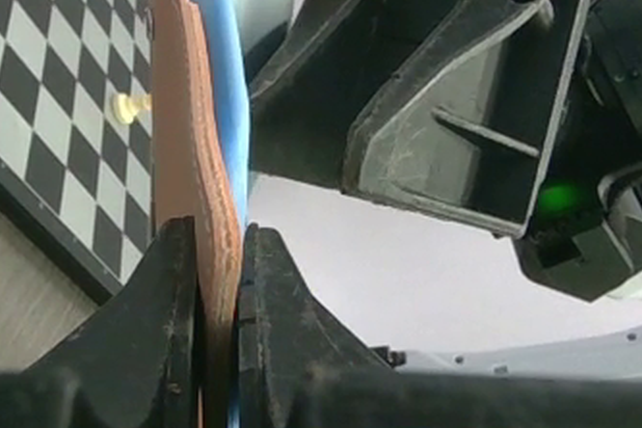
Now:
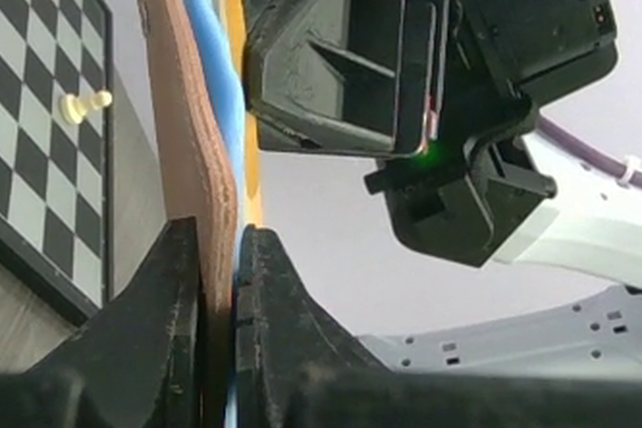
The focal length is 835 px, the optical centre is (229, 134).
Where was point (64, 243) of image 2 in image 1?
[113, 242]
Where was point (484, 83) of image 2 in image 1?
moved
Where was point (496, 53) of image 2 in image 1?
moved
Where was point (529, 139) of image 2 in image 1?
moved
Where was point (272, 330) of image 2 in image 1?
on the gripper
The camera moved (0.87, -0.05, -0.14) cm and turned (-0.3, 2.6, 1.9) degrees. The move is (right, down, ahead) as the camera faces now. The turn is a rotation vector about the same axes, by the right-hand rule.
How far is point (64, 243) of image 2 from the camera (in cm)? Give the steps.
Same point in image 1: (113, 242)
Lens distortion: small
Without the rotation = (113, 242) rotated by (0.3, -2.6, -1.9) degrees = (78, 243)
Shift in x = 78 - 64 = 14 px
Pixels from centre = 78 - 229 = -151 px
Depth = (focal length · move right - pixels from centre · move ahead) / shift = (835 · 0.87 - (-151) · (-0.14)) / 14 = (726.45 - 21.14) / 14 = 705.31 / 14 = 50.4 cm
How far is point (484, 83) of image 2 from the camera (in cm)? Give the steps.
Same point in image 1: it moved, so can't triangulate
Estimated depth ≈ 35.3 cm
